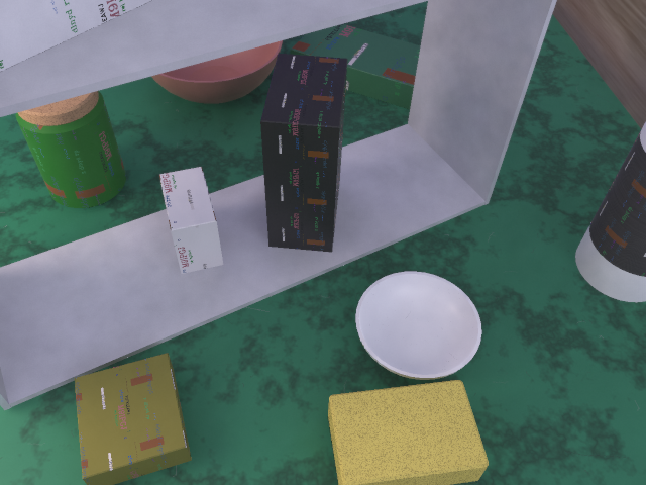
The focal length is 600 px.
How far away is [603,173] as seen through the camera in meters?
0.700

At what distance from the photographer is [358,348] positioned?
541 mm

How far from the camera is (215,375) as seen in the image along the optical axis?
1.704ft

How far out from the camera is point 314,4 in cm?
40.0

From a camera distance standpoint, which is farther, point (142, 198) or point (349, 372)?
point (142, 198)

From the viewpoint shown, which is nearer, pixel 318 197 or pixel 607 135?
pixel 318 197

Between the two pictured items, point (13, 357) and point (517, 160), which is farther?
point (517, 160)

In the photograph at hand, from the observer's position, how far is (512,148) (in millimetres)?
725

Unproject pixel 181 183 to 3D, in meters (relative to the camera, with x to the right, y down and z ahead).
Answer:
(-0.135, -0.056, 0.572)

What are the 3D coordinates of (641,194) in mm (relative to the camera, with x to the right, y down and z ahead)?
(266, -40, 502)

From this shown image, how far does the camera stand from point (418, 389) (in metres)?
0.473

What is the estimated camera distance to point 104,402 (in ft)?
1.545

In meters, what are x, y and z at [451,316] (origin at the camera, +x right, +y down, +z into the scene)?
(0.118, 0.068, 0.554)

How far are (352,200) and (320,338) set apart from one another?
174 mm

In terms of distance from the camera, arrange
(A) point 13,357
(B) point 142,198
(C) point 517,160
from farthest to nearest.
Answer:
(C) point 517,160 > (B) point 142,198 > (A) point 13,357

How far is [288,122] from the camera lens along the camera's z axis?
1.596 feet

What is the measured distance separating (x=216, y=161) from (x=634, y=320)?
0.467 metres

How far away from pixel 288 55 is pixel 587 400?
1.317 feet

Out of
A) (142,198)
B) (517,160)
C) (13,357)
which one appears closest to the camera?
(13,357)

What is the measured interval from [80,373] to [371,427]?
0.252 metres

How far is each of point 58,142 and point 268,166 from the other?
8.24 inches

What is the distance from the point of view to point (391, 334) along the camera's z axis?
21.49 inches

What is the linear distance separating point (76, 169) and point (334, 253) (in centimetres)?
26.9
